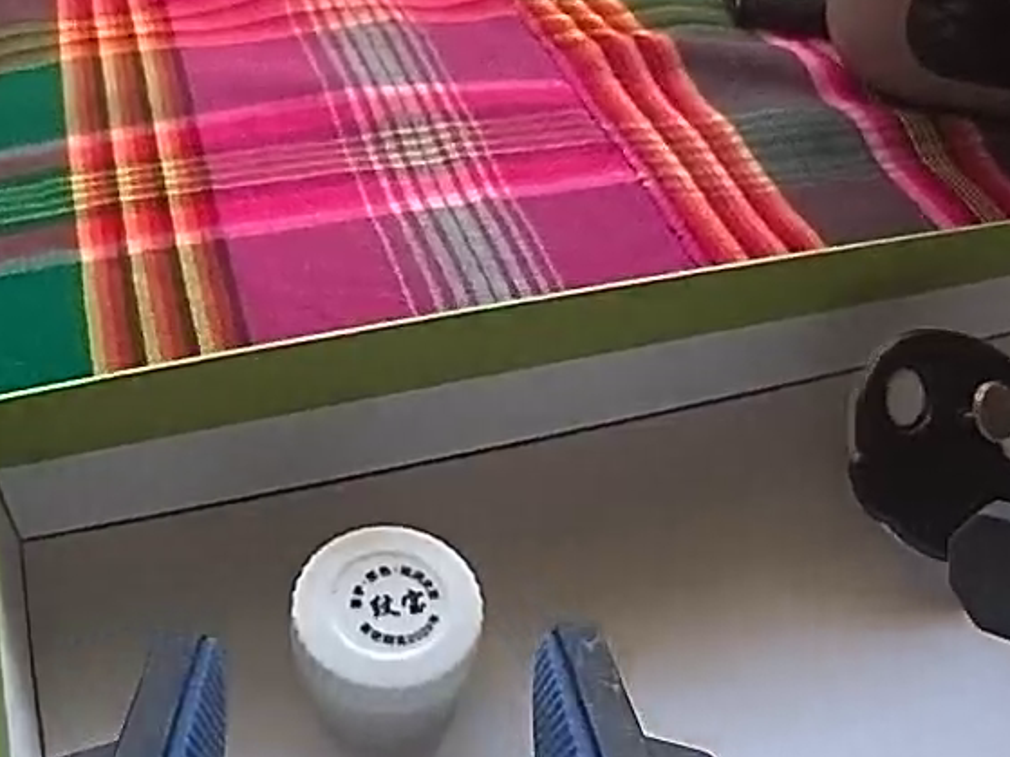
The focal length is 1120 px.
On which side should I place a label so it sits over the white box at (752, 391), right or left? Return JSON.
Answer:
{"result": "right"}
To slide the white box at (752, 391) to the horizontal centre of the photo, which way should it move, right or left? Return JSON.
Answer:
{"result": "left"}
